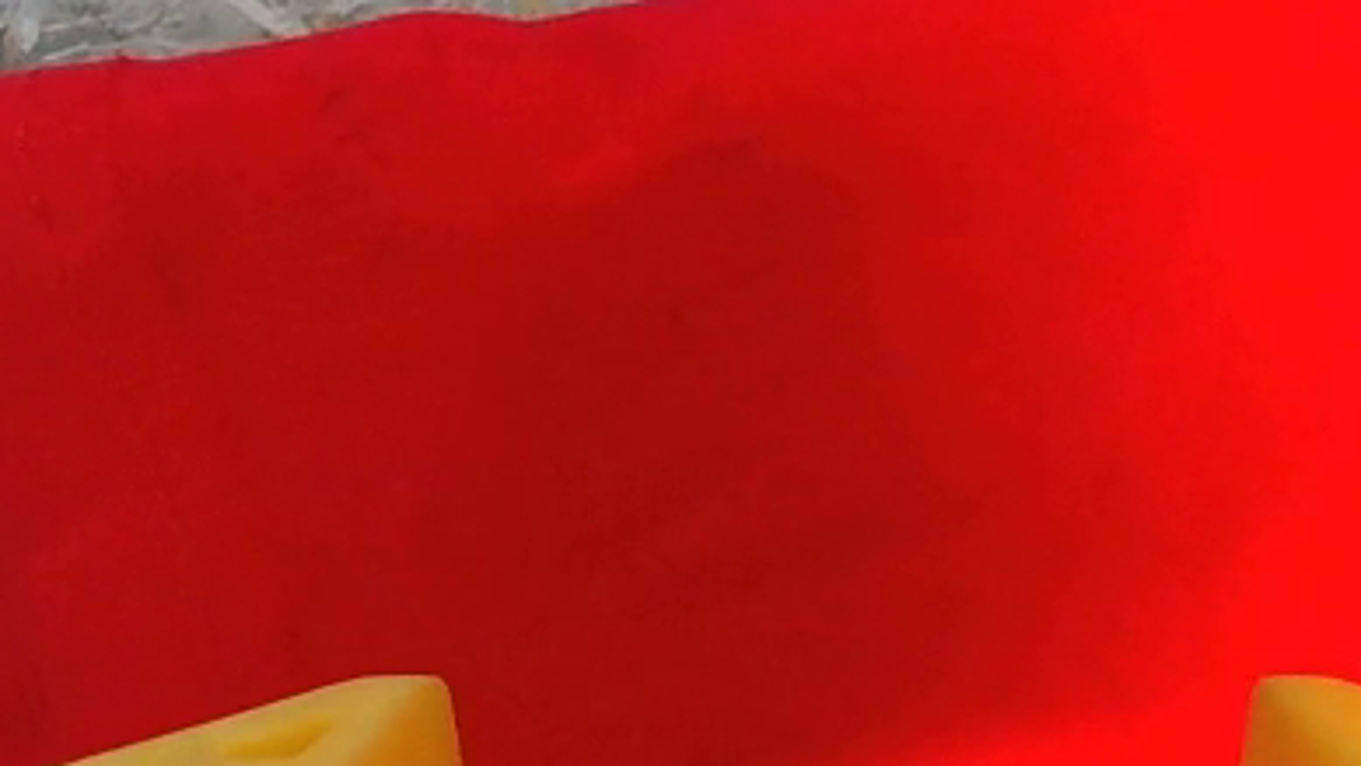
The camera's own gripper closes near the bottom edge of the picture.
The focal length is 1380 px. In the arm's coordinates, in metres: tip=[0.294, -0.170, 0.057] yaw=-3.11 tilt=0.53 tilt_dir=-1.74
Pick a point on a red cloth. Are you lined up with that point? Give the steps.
Red cloth: at (848, 396)
Where the gripper would land: (803, 637)
Error right in the picture ≈ 0.005 m
Error up in the picture ≈ 0.023 m
Picture right, in the arm's axes = (cos(yaw), sin(yaw)) = (cos(-3.11), sin(-3.11)) = (-1.000, -0.032)
Picture up, in the arm's axes = (-sin(yaw), cos(yaw)) = (0.032, -1.000)
Move = error right · picture right + error up · picture up = 0.005 · (-1.000, -0.032) + 0.023 · (0.032, -1.000) = (-0.004, -0.023) m
New position = tip + move = (0.294, -0.170) + (-0.004, -0.023) = (0.290, -0.193) m
Length of the move = √((-0.004)² + (-0.023)²) = 0.023 m
Lined up (within 0.02 m)? 0.023 ≥ 0.02, so no
